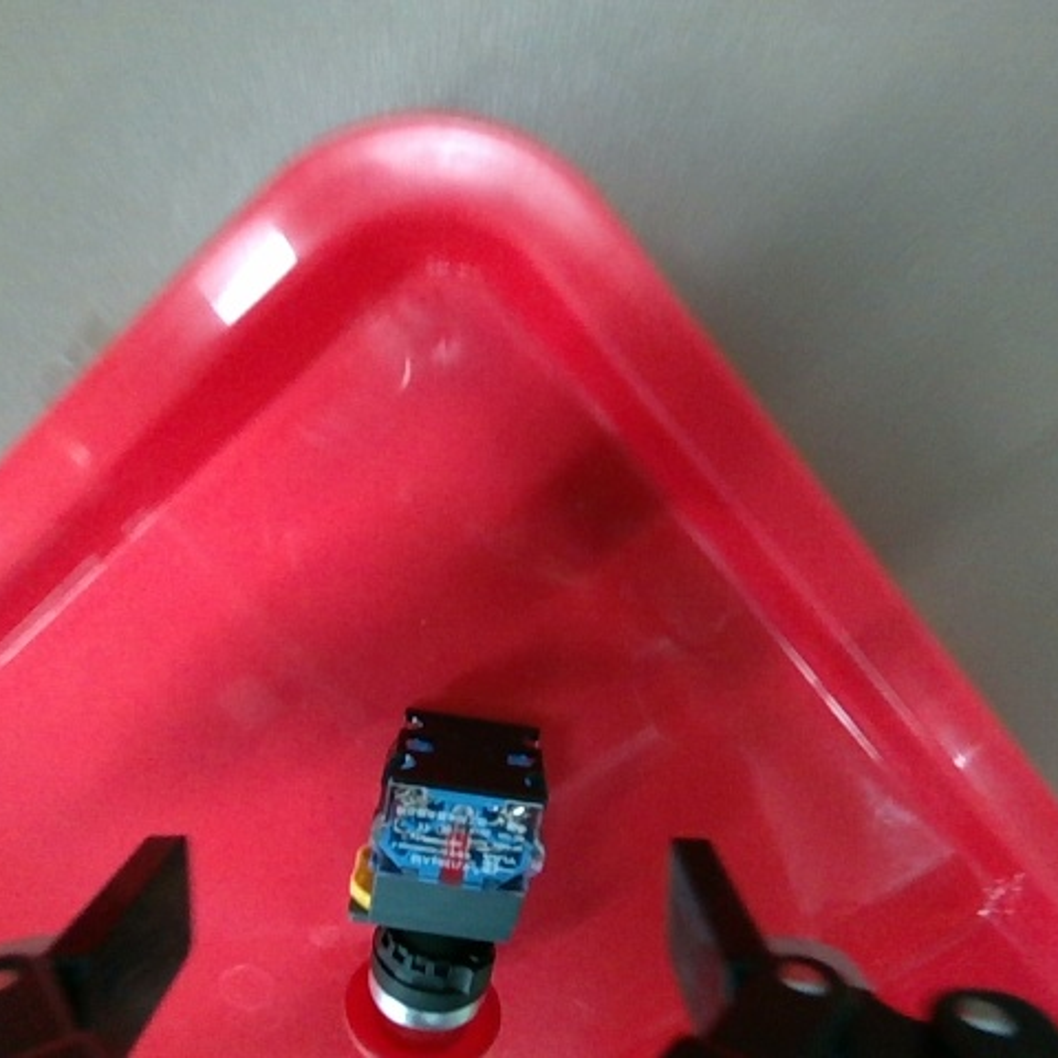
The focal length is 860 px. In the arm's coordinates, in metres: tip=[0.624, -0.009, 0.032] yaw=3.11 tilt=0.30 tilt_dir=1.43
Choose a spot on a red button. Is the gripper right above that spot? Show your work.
Red button: at (459, 849)
Spot straight below the gripper: (436, 820)
Error right in the picture ~ 0.005 m
Error up in the picture ~ -0.007 m
Picture right, in the arm's axes = (cos(yaw), sin(yaw)) = (cos(3.11), sin(3.11)) = (-1.000, 0.032)
Picture up, in the arm's axes = (-sin(yaw), cos(yaw)) = (-0.032, -1.000)
Move = error right * picture right + error up * picture up = 0.005 * (-1.000, 0.032) + (-0.007) * (-0.032, -1.000) = (-0.005, 0.007) m
Goal = tip + move = (0.624, -0.009) + (-0.005, 0.007) = (0.619, -0.002) m
Length of the move = sqrt((-0.005)**2 + 0.007**2) = 0.009 m
Lined up (within 0.02 m)? 0.009 < 0.02, so yes
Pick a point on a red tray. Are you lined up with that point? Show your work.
Red tray: at (719, 508)
Spot straight below the gripper: (436, 820)
Error right in the picture ~ 0.055 m
Error up in the picture ~ 0.063 m
Picture right, in the arm's axes = (cos(yaw), sin(yaw)) = (cos(3.11), sin(3.11)) = (-1.000, 0.032)
Picture up, in the arm's axes = (-sin(yaw), cos(yaw)) = (-0.032, -1.000)
Move = error right * picture right + error up * picture up = 0.055 * (-1.000, 0.032) + 0.063 * (-0.032, -1.000) = (-0.057, -0.061) m
Goal = tip + move = (0.624, -0.009) + (-0.057, -0.061) = (0.567, -0.070) m
Length of the move = sqrt((-0.057)**2 + (-0.061)**2) = 0.083 m
Lined up (within 0.02 m)? 0.083 >= 0.02, so no
